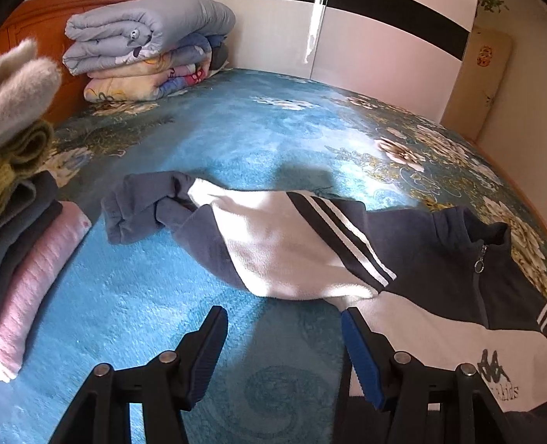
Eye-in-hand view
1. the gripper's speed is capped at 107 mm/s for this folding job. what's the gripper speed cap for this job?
the gripper speed is capped at 107 mm/s.
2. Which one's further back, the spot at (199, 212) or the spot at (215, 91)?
The spot at (215, 91)
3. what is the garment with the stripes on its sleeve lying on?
on the blue flowered bedcover
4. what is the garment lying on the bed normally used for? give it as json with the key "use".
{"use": "wearing on the upper body"}
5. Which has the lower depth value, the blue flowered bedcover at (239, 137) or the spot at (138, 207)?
The spot at (138, 207)
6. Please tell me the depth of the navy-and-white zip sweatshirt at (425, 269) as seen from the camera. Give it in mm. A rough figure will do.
252 millimetres
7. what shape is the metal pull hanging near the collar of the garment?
it's a small, narrow, elongated loop.
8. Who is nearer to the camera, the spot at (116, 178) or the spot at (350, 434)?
The spot at (350, 434)
